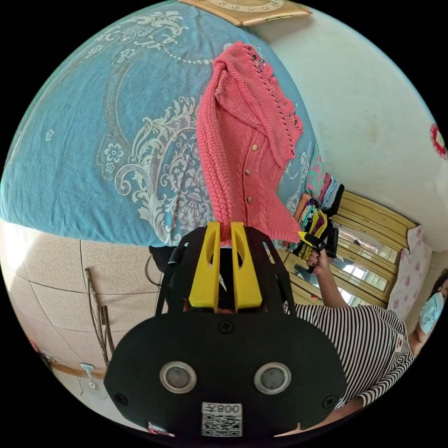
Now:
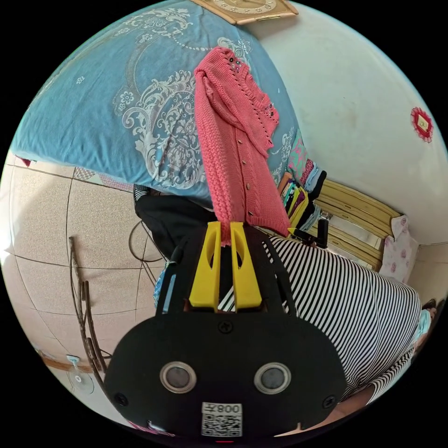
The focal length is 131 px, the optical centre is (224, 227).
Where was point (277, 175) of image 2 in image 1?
[296, 199]
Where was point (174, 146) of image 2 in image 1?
[185, 204]
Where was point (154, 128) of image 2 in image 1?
[157, 188]
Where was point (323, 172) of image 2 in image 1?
[341, 186]
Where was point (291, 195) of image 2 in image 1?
[310, 220]
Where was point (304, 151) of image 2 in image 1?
[322, 168]
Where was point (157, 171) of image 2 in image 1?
[169, 237]
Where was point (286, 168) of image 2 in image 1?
[304, 189]
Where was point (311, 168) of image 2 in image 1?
[328, 183]
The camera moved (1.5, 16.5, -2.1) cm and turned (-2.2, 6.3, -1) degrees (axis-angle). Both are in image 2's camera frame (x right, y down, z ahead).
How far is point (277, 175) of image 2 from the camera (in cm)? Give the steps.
In image 1: (296, 199)
Lens distortion: too large to triangulate
Depth ≈ 87.6 cm
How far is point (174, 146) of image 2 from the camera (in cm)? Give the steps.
In image 1: (185, 204)
Lens distortion: too large to triangulate
Depth ≈ 32.1 cm
